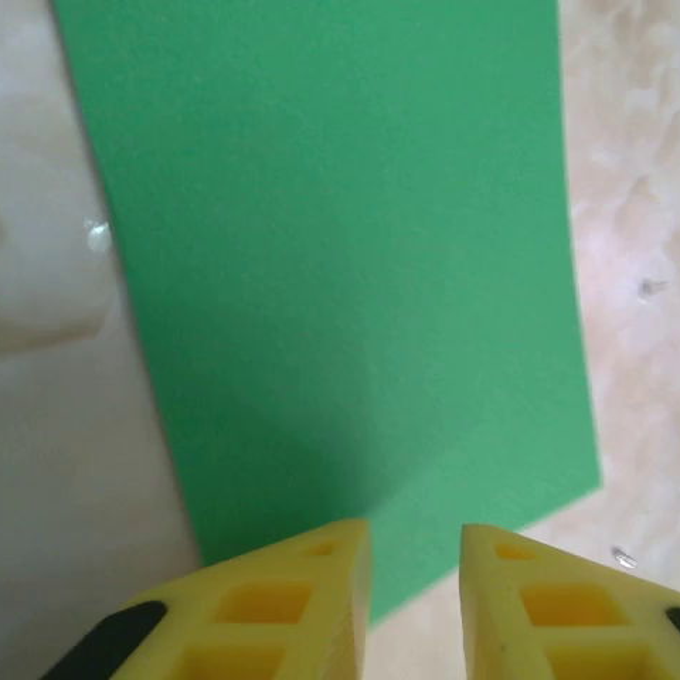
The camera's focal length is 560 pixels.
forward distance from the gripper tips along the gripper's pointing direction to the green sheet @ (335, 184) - 2.4 centimeters.
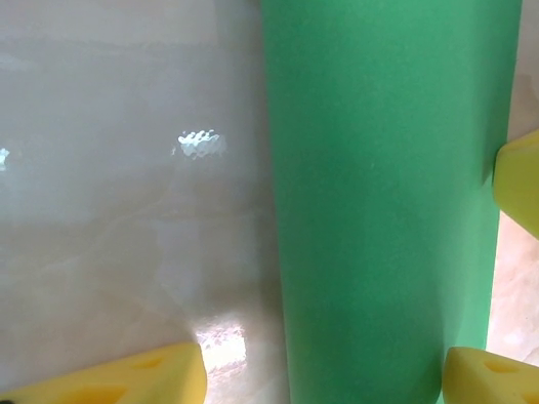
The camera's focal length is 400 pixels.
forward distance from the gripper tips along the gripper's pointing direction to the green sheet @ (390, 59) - 0.5 centimeters.
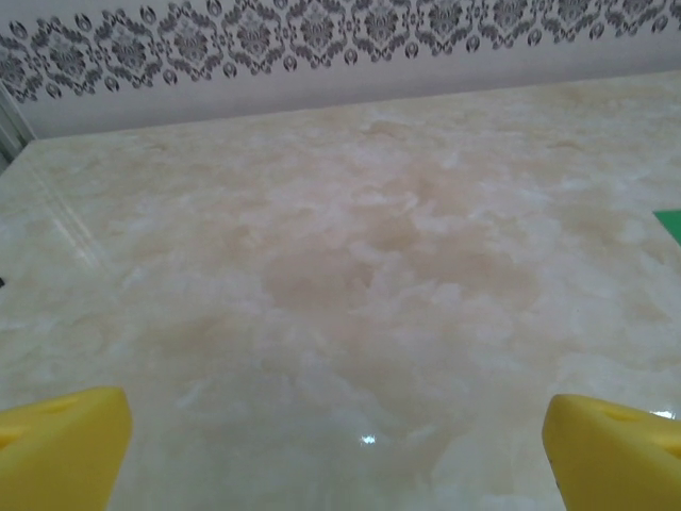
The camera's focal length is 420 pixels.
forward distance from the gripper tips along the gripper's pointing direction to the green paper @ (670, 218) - 18.8 centimeters.
